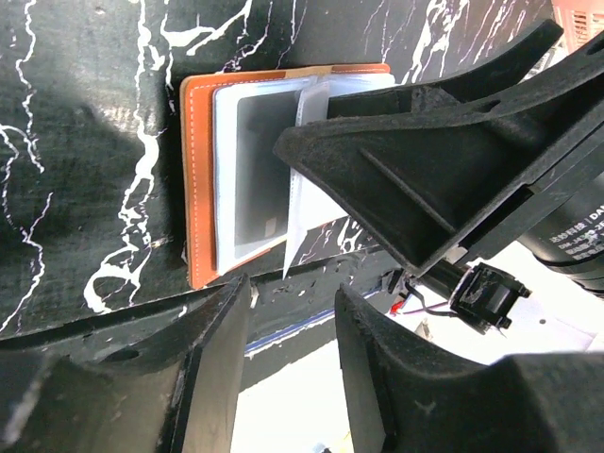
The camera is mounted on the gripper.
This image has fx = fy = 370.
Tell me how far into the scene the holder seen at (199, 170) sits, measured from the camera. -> Roughly 163 mm.
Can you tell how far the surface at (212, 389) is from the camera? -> Roughly 94 mm.
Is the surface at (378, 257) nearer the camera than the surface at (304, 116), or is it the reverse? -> The surface at (304, 116).
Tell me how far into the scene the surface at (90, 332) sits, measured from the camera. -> Roughly 81 mm.
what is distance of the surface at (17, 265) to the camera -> Roughly 135 mm.
